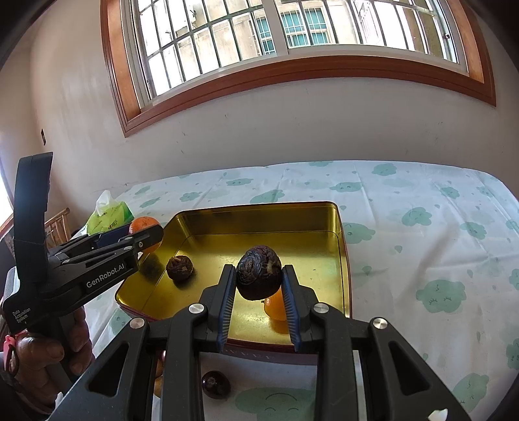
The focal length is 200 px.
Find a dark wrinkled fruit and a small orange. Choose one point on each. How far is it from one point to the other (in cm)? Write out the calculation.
Dark wrinkled fruit: at (260, 275), depth ≈ 11.2 cm
Small orange: at (141, 222), depth ≈ 19.3 cm
Difference in the image plane ≈ 13.3 cm
Depth difference = 19.3 - 11.2 = 8.1 cm
Straight-line distance = sqrt(difference in the image plane^2 + depth difference^2) = sqrt(13.3^2 + 8.1^2) = 15.6 cm
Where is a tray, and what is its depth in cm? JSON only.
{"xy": [303, 233], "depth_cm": 27.4}
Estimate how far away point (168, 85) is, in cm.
77.2
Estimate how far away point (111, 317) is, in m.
0.204
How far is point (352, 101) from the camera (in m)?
0.445
